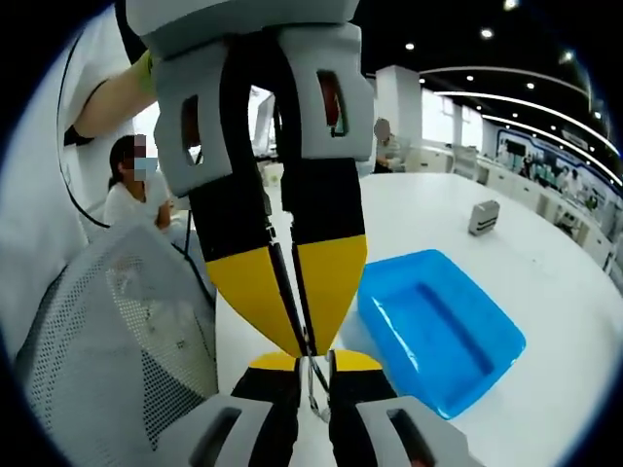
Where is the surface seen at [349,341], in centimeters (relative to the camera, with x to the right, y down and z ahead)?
(3.6, 9.3, 18.9)

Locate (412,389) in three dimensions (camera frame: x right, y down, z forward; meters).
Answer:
(0.075, 0.107, 0.117)

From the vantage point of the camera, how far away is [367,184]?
66.3 centimetres

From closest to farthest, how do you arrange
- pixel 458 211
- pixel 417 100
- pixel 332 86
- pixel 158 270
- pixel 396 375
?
pixel 332 86 < pixel 396 375 < pixel 158 270 < pixel 458 211 < pixel 417 100

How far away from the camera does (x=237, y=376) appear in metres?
0.16

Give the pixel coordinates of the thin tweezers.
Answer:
[318,374]

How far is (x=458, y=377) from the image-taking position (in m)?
0.13

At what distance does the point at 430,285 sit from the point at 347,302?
0.22 metres

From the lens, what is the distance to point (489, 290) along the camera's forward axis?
8.59 inches

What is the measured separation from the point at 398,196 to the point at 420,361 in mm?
497

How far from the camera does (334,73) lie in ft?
0.15

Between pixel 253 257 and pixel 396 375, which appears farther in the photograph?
pixel 396 375

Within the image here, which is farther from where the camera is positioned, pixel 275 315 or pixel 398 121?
pixel 398 121

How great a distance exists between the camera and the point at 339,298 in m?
0.06

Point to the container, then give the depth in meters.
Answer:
(438, 336), 0.176 meters

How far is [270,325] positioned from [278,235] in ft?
1.06

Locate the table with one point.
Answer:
(549, 291)

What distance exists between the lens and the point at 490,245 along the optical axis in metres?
0.31

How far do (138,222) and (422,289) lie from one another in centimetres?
36.5

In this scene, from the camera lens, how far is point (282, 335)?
6.4 centimetres
